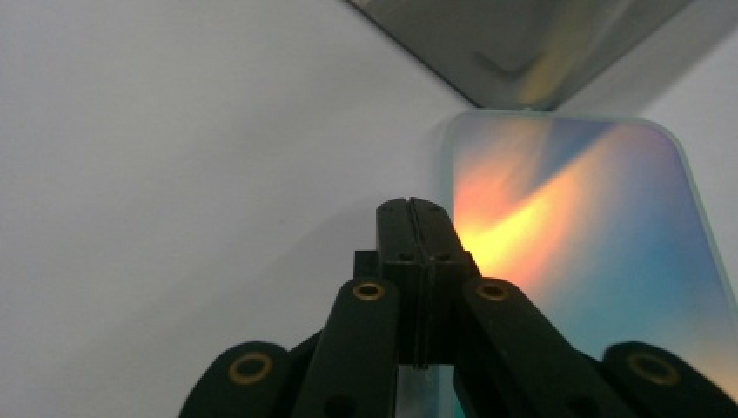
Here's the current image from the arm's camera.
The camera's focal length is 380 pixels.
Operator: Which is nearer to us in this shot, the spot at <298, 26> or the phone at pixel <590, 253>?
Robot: The phone at pixel <590, 253> sits closer.
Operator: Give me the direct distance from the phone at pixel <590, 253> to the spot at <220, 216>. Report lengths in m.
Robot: 0.116m
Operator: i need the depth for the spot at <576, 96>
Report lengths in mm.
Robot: Maybe 139mm.
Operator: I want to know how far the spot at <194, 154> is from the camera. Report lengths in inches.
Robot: Looks like 5.2in.
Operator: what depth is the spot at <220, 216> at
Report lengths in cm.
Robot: The depth is 12.1cm.
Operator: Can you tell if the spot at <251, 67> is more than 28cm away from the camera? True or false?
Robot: false
